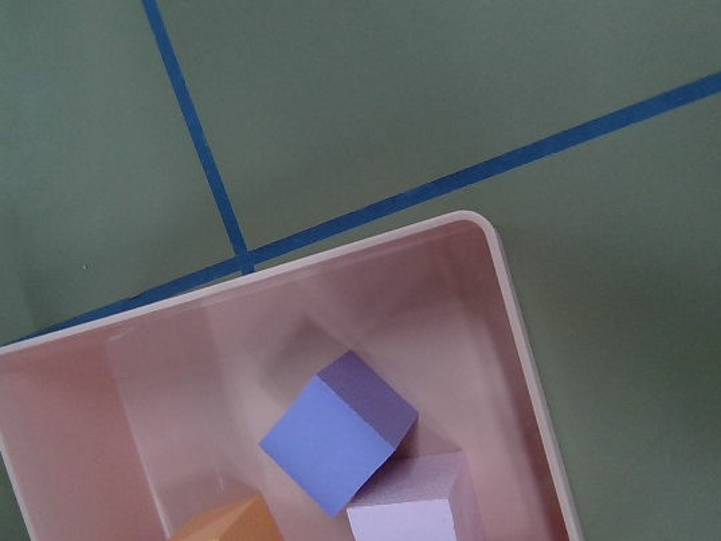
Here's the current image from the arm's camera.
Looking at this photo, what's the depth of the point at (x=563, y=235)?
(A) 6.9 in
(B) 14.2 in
B

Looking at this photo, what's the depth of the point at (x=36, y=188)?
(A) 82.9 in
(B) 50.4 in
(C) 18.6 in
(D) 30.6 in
C

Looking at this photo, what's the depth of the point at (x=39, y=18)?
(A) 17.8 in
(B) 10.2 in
A

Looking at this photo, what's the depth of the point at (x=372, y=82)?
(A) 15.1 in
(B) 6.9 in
A

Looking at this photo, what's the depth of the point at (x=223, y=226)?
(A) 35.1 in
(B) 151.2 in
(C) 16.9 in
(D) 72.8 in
C

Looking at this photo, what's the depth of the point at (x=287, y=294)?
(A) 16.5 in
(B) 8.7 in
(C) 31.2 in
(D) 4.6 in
A

